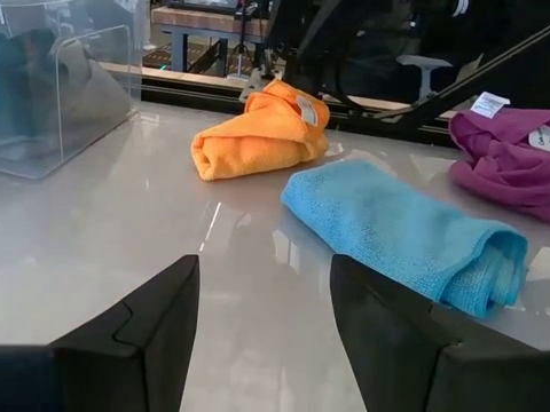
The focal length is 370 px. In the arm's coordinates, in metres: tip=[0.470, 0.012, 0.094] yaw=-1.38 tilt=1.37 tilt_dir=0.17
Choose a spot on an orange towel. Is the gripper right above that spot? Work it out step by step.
Orange towel: pixel (272, 139)
Going straight down, the gripper lands: below the picture
Offset right in the picture: about 0.029 m
Offset up in the picture: about 0.255 m
Picture right, in the arm's axes = (cos(yaw), sin(yaw)) = (cos(-1.38), sin(-1.38)) = (0.190, -0.982)
Picture up, in the arm's axes = (-sin(yaw), cos(yaw)) = (0.982, 0.190)
Move = offset right * picture right + offset up * picture up = 0.029 * (0.190, -0.982) + 0.255 * (0.982, 0.190) = (0.256, 0.020) m
New position = tip + move = (0.470, 0.012) + (0.256, 0.020) = (0.726, 0.032) m
Distance to move = sqrt(0.256^2 + 0.020^2) = 0.257 m
Lined up (within 0.02 m)? 0.257 >= 0.02, so no
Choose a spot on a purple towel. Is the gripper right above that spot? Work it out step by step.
Purple towel: pixel (542, 181)
Going straight down, the gripper lands: below the picture
Offset right in the picture: about 0.267 m
Offset up in the picture: about 0.207 m
Picture right, in the arm's axes = (cos(yaw), sin(yaw)) = (cos(-1.38), sin(-1.38)) = (0.190, -0.982)
Picture up, in the arm's axes = (-sin(yaw), cos(yaw)) = (0.982, 0.190)
Move = offset right * picture right + offset up * picture up = 0.267 * (0.190, -0.982) + 0.207 * (0.982, 0.190) = (0.254, -0.223) m
New position = tip + move = (0.470, 0.012) + (0.254, -0.223) = (0.724, -0.211) m
Distance to move = sqrt(0.254^2 + (-0.223)^2) = 0.338 m
Lined up (within 0.02 m)? 0.338 >= 0.02, so no
